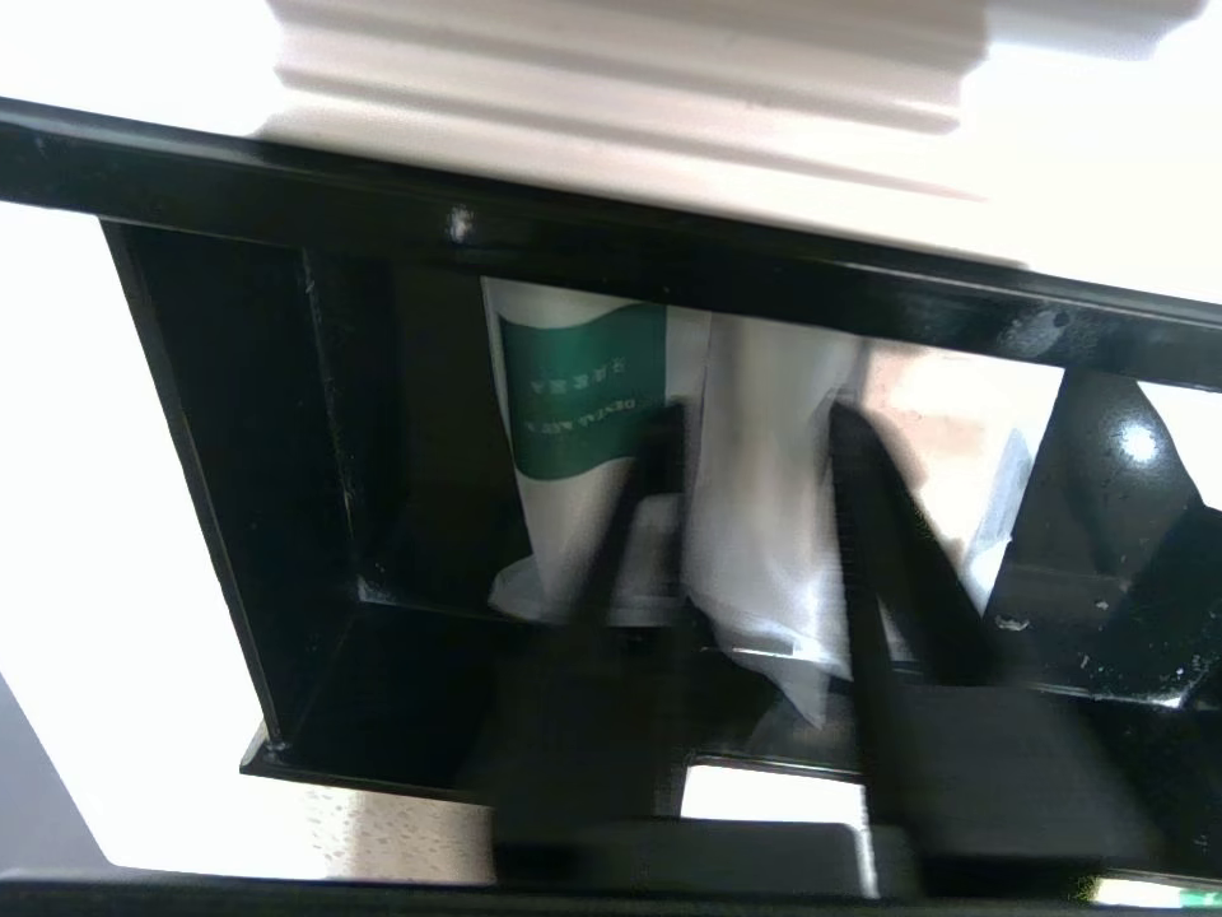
| the green label at x=586, y=371 camera depth | 12 cm |
| width of the green label at x=586, y=371 | 2 cm |
